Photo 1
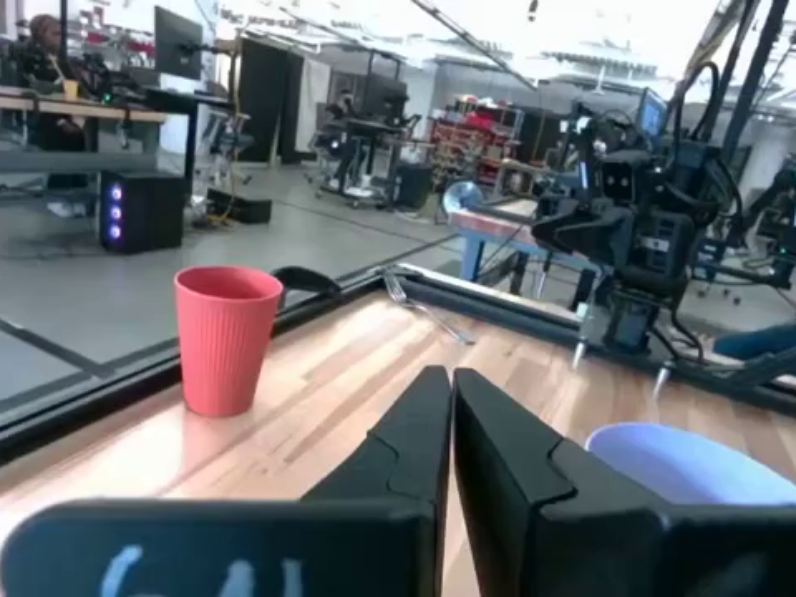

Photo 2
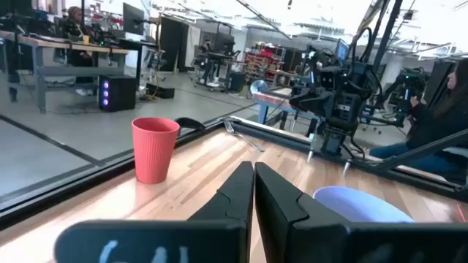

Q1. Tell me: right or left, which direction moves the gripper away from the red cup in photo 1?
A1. right

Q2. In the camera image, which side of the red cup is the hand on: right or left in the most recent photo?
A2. right

